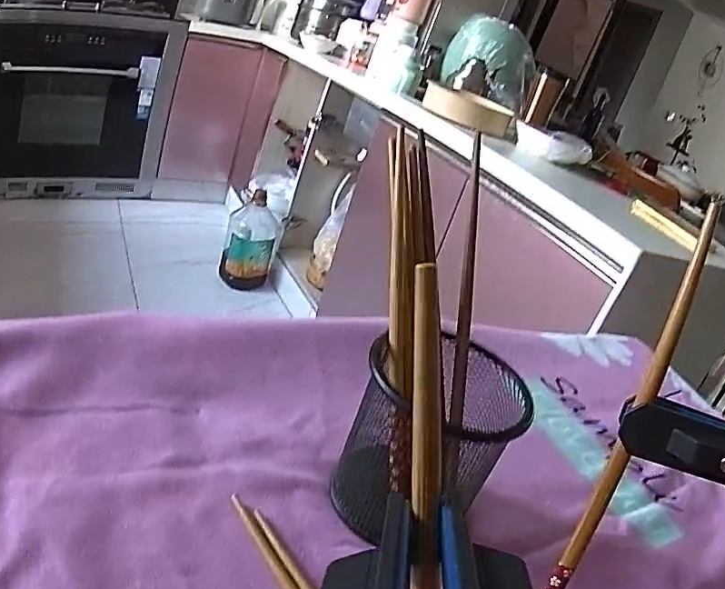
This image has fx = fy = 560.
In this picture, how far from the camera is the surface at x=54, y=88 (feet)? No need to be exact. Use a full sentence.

The camera sees the surface at x=54, y=88 at a depth of 6 ft.

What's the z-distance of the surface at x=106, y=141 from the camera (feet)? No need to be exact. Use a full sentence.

Looking through the camera, the surface at x=106, y=141 is about 7 ft away.

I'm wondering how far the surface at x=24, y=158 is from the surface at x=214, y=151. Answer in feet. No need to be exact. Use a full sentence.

A straight line from the surface at x=214, y=151 to the surface at x=24, y=158 would be 3 ft long.

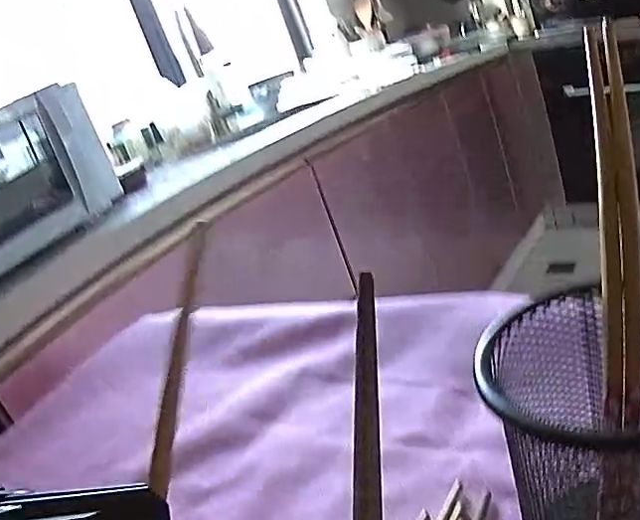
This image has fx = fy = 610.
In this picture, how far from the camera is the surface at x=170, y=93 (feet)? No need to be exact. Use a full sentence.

The camera sees the surface at x=170, y=93 at a depth of 5 ft.

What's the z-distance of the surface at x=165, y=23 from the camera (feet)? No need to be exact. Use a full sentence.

Looking through the camera, the surface at x=165, y=23 is about 6 ft away.

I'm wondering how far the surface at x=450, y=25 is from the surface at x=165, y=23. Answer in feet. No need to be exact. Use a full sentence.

A straight line from the surface at x=165, y=23 to the surface at x=450, y=25 would be 4 ft long.

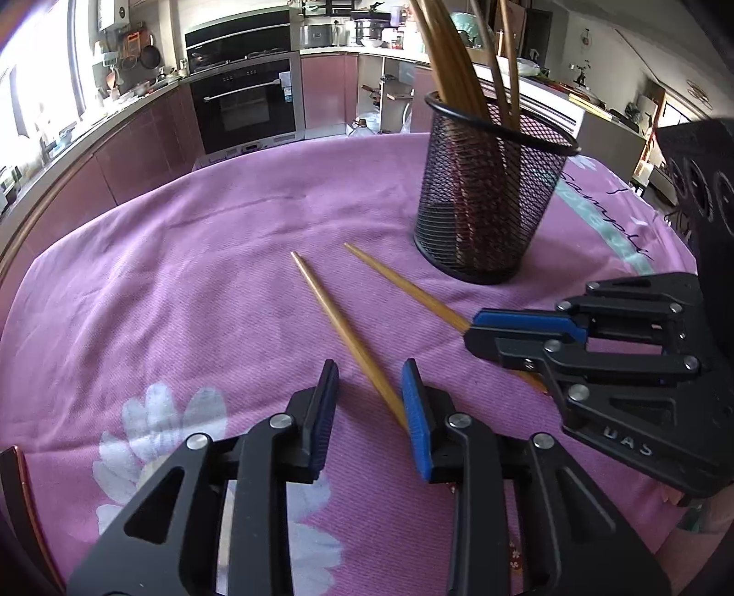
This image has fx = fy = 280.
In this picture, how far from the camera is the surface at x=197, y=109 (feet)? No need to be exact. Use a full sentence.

The camera sees the surface at x=197, y=109 at a depth of 5 ft.

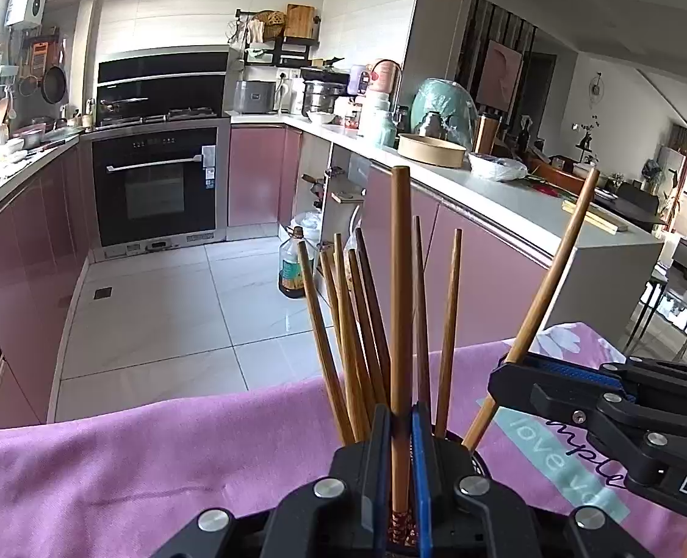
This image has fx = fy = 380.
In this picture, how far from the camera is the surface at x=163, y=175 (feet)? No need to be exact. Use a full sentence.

The camera sees the surface at x=163, y=175 at a depth of 6 ft.

